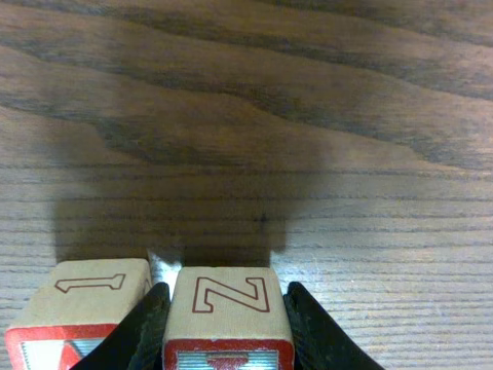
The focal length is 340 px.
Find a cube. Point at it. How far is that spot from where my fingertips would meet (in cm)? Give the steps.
Where the fingertips would meet: pixel (219, 303), depth ≈ 9.5 cm
Cube: pixel (227, 329), depth ≈ 7.4 cm
Forward = object depth - fingertip depth = 7.4 - 9.5 = -2.1 cm
Right of the fingertips ≈ 0.2 cm
Down from the fingertips ≈ -0.2 cm
Total distance = √(forward² + right² + down²) = √((-2.1)² + 0.2² + (-0.2)²) = 2.1 cm
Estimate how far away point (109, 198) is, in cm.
10.0
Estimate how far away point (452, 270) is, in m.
0.113
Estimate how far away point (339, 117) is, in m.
0.095
